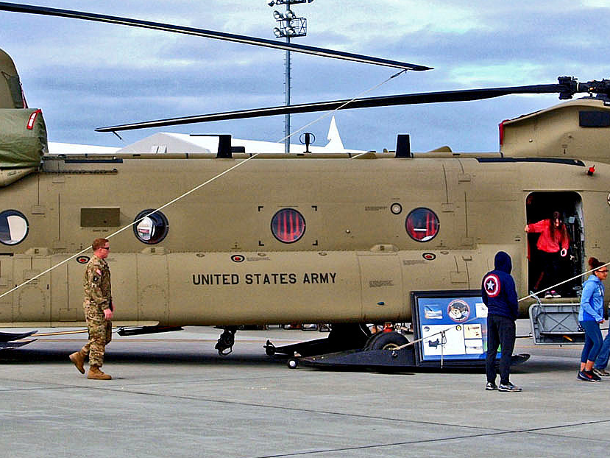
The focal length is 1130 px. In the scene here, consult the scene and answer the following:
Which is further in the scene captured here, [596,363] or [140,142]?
[140,142]

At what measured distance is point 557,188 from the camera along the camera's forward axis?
60.4ft

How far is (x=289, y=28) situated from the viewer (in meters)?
59.4

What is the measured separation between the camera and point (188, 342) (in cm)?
2377

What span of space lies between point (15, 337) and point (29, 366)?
2.16m

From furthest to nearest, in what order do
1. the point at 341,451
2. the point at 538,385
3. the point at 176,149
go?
the point at 176,149
the point at 538,385
the point at 341,451

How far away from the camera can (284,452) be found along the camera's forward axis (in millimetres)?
9188

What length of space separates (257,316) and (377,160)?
331cm

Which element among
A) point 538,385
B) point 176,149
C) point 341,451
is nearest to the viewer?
point 341,451

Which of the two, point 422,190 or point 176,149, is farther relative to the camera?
point 176,149

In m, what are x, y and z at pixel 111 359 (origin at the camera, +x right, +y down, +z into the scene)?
(-3.14, 2.12, 18.38)

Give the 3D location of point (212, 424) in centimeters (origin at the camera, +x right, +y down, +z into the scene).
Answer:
(-88, 184, 1076)

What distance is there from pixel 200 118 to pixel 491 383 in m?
5.86

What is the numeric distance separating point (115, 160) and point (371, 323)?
4.75 meters

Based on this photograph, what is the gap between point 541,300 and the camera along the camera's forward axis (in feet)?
59.7

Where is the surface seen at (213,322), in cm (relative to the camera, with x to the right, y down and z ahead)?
(-139, 142, 1728)

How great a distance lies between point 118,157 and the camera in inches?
707

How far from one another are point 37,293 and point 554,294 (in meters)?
8.18

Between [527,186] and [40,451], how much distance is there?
11309mm

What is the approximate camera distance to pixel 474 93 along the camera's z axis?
53.5 feet

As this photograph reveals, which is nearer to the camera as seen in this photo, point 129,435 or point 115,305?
point 129,435

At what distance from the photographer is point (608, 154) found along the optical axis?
63.4 feet

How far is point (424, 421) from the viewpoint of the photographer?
1139cm
